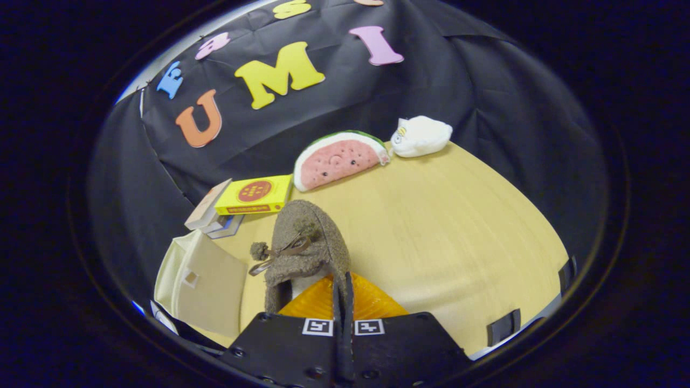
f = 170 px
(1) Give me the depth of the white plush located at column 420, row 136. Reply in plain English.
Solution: That's 45.0 cm.
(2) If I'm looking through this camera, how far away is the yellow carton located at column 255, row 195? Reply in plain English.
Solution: I'd say 50.5 cm.
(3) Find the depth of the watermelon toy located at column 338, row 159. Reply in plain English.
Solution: About 49.2 cm.
